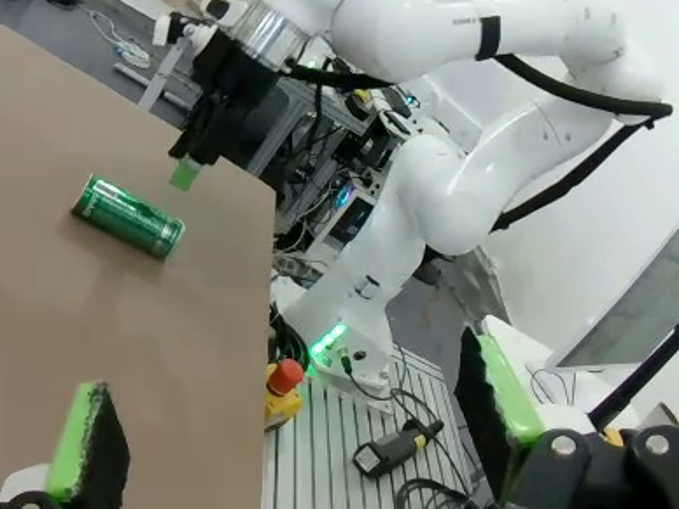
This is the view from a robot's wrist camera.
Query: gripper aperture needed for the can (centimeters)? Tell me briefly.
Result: The width across the can works out to 5.3 centimeters.
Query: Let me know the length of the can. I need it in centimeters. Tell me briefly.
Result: Tip to tip, the can measures about 12.8 centimeters.
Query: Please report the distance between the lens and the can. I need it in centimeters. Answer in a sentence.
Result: The image puts the can at a depth of 74.6 centimeters.
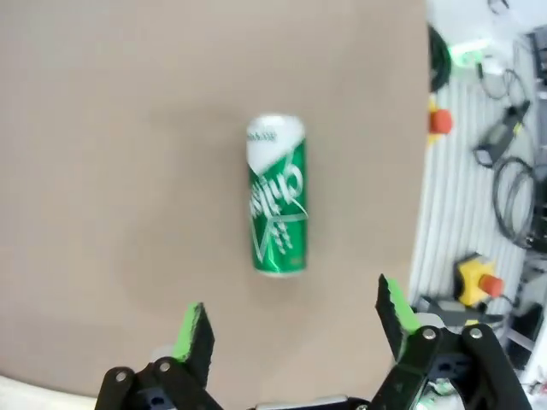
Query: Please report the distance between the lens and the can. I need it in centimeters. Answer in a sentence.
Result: The image puts the can at a depth of 25.2 centimeters.
